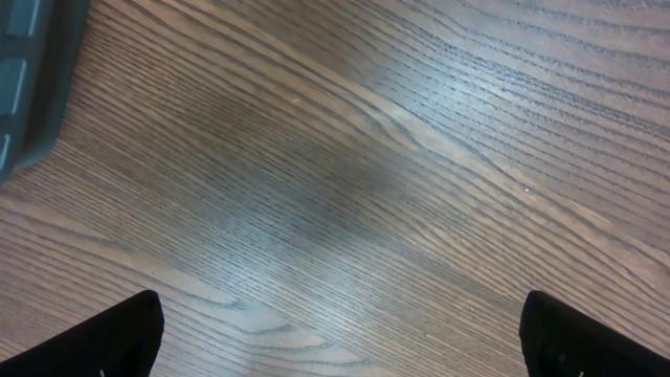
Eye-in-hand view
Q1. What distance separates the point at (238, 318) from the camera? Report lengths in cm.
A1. roughly 24.0 cm

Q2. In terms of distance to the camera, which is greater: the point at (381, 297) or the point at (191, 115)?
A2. the point at (381, 297)

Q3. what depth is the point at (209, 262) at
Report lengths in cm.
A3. roughly 22.8 cm

